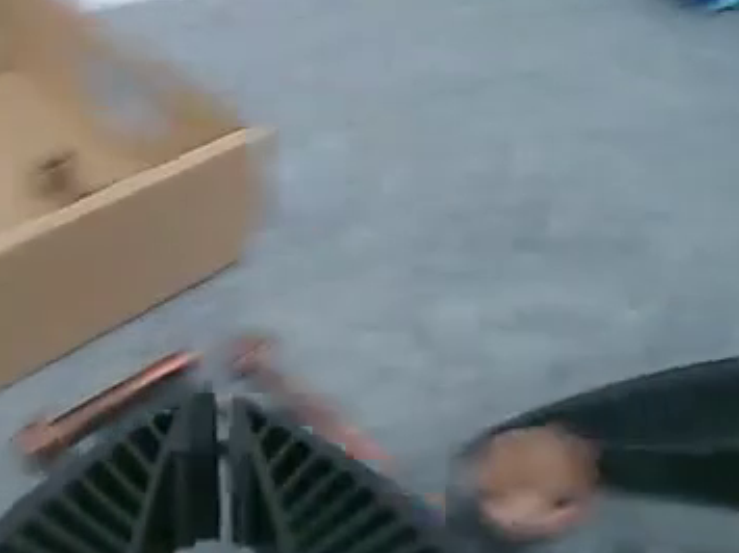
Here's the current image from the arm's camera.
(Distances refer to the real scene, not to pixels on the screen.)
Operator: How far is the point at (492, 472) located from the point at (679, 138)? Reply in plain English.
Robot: The distance of the point at (492, 472) from the point at (679, 138) is about 39.1cm.
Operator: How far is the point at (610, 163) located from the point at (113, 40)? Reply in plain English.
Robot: The distance of the point at (610, 163) from the point at (113, 40) is about 26.0cm.
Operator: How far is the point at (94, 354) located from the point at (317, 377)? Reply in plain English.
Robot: The distance of the point at (94, 354) from the point at (317, 377) is about 8.5cm.
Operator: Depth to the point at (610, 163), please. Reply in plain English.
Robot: The distance from the camera to the point at (610, 163) is 50.0cm.
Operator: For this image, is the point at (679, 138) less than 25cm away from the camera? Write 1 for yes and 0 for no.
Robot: 0
